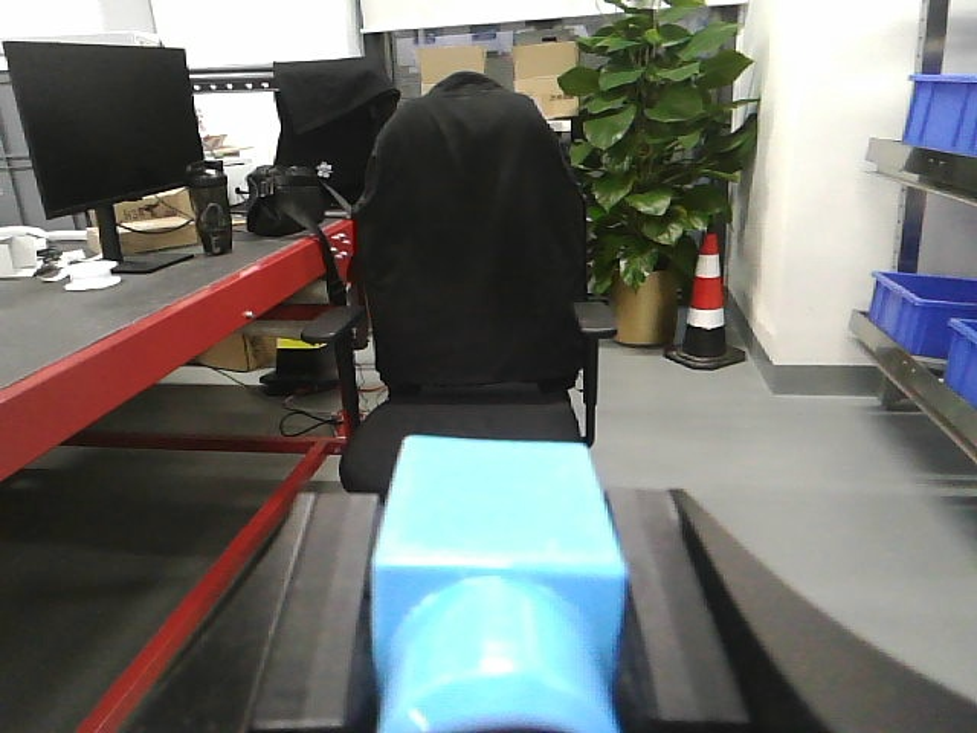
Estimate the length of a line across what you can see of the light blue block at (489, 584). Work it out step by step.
Physical size ~ 2.8 cm
Endpoints: (371, 584), (626, 584)
Size in the image = 626 - 371 = 255 px
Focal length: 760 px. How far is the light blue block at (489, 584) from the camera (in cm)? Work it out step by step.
Depth = focal length * physical size / size in the image = 760 * 2.8 / 255 = 8.3 cm
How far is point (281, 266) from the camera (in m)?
1.681
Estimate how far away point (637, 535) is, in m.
0.097
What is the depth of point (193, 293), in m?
1.406
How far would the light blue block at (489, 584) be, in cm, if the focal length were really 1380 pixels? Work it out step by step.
Depth = focal length * physical size / size in the image = 1380 * 2.8 / 255 = 15.2 cm
